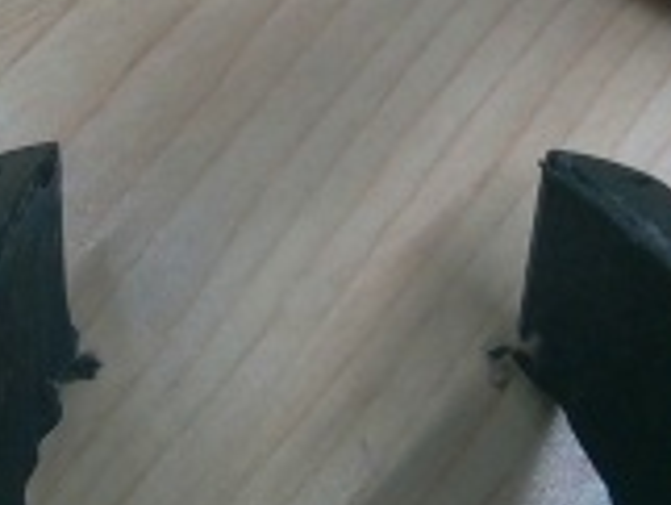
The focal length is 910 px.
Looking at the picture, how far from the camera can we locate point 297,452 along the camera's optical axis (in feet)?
0.338

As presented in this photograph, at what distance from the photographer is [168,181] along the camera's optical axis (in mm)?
113

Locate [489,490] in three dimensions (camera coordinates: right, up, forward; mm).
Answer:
(16, -26, 105)

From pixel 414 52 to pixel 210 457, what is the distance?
6.1 cm

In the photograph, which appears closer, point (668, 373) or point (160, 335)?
point (668, 373)

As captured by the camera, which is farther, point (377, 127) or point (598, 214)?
point (377, 127)

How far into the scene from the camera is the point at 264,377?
105 mm

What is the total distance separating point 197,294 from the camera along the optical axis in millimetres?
108

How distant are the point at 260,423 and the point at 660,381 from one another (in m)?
0.044

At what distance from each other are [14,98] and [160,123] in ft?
0.065

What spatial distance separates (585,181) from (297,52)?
5.0cm

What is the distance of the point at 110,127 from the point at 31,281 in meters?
0.042

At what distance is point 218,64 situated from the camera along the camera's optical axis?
4.75 inches

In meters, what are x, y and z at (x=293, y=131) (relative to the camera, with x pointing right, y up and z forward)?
(-0.006, 0.016, 0.118)

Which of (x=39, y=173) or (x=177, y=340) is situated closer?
(x=39, y=173)

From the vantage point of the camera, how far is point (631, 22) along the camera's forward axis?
0.433ft

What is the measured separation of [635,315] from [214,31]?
7.0cm

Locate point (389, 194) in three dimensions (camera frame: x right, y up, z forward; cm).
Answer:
(0.6, 0.7, 11.7)

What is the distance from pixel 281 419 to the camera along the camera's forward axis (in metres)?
0.104

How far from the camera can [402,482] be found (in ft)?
0.339

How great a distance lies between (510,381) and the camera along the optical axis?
110 millimetres
